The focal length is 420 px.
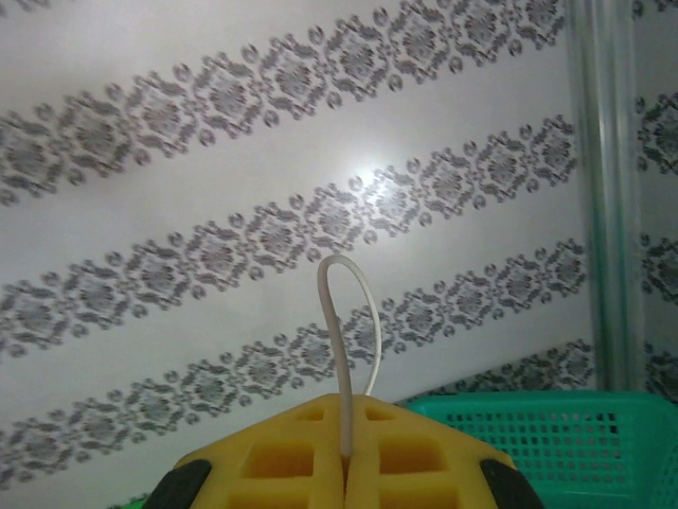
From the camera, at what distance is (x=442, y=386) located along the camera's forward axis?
1.604 ft

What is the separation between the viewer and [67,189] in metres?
0.363

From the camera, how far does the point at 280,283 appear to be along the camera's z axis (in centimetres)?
41.9

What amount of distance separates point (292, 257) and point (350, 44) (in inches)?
7.92

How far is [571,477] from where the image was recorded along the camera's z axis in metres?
0.431

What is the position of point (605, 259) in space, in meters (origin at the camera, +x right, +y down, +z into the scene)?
(0.287, 0.000, 0.446)

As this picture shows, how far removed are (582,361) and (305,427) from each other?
1.779 feet

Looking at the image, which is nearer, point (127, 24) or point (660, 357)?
point (127, 24)

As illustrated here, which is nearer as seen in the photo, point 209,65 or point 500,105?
point 209,65

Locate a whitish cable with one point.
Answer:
[339, 339]

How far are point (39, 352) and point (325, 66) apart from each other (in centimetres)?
38.2

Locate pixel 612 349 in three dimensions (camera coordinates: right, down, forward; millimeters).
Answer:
(319, 105, 481)

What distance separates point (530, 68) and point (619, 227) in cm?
18.7

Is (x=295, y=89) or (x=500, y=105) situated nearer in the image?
(x=295, y=89)

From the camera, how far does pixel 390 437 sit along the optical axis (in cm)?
7.1

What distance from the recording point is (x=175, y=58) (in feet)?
1.140

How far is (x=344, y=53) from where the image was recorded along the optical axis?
367 mm

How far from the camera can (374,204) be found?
411 mm
